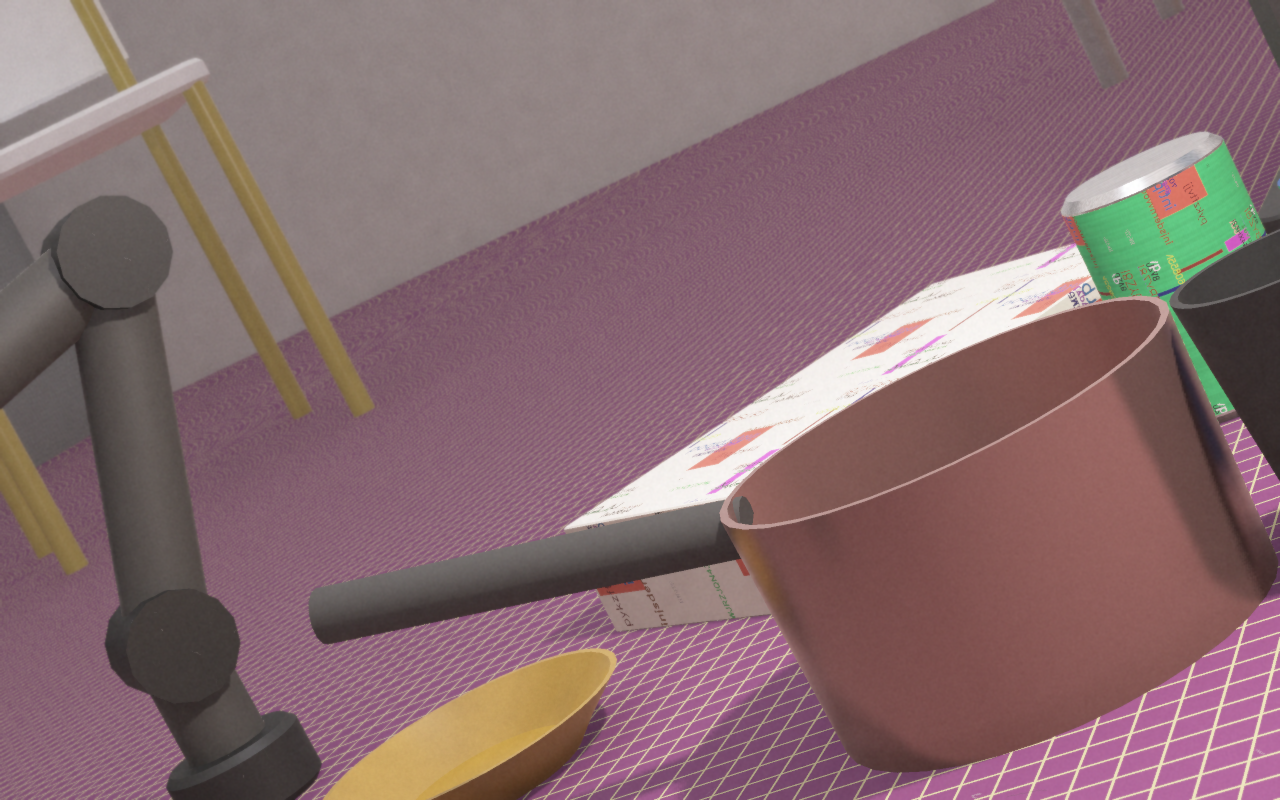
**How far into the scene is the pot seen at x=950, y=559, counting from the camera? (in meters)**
About 0.72 m from the camera.

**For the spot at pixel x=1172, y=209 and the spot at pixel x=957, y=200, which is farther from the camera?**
Probably the spot at pixel x=957, y=200.

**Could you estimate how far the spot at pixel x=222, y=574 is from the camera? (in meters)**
Roughly 2.01 m from the viewpoint.

